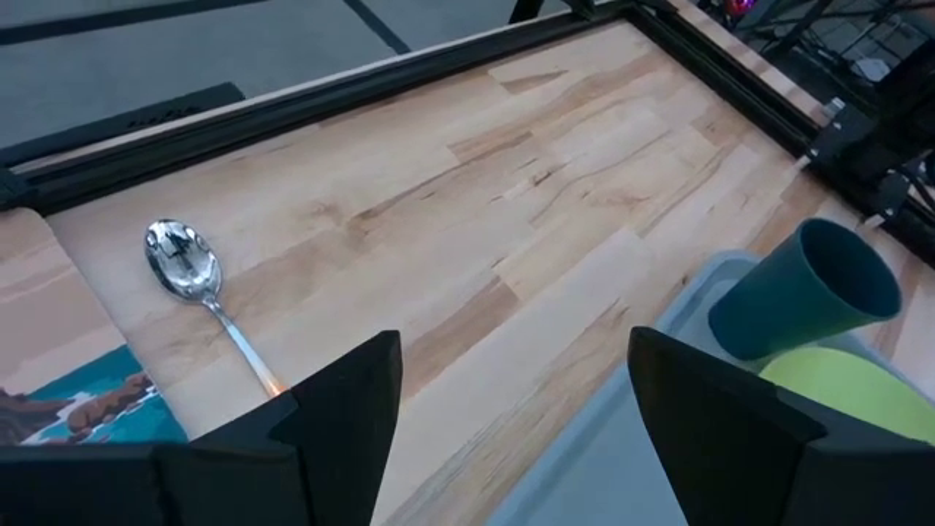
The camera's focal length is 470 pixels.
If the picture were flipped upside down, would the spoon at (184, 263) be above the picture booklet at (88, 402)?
no
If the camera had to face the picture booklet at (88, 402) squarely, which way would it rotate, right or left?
left
